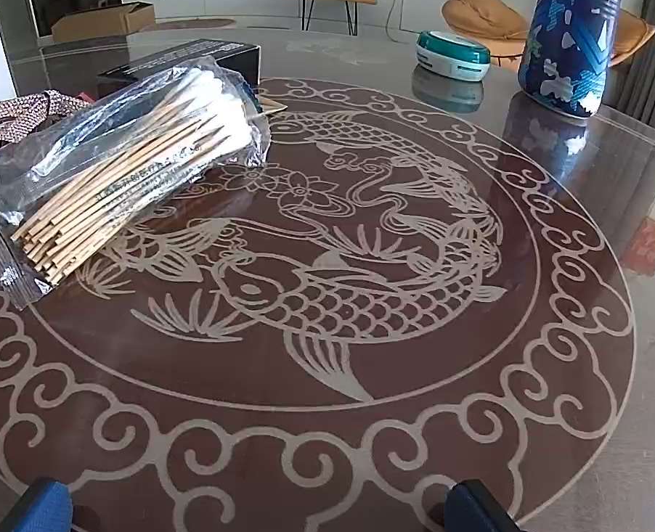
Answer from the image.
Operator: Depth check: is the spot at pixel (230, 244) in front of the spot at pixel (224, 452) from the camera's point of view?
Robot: No.
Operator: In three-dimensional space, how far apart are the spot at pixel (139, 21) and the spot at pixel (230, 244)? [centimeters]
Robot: 290.2
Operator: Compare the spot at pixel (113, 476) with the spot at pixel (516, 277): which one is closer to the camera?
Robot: spot at pixel (113, 476)
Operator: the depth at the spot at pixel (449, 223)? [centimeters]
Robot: 20.7
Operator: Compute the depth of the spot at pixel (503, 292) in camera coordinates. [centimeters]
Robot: 17.7
